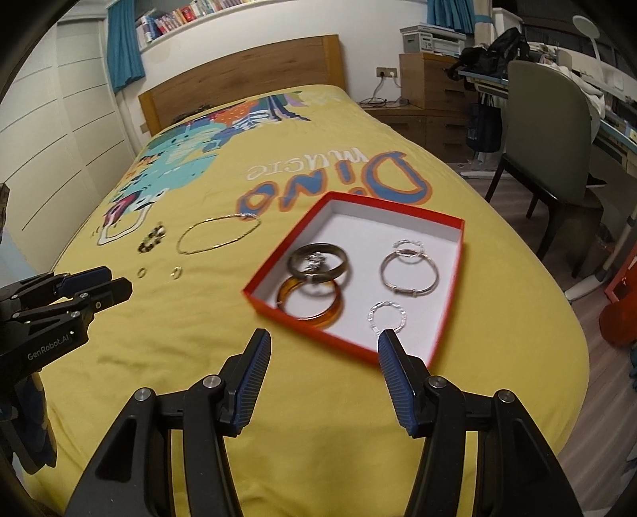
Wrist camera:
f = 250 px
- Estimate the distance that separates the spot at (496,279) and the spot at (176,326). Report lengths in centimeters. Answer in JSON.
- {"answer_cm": 40.7}
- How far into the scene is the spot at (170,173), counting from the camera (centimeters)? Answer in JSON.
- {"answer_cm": 71.1}
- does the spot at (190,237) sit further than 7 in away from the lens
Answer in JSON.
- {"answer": true}
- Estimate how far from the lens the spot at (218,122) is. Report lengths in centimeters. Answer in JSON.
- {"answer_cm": 111.8}
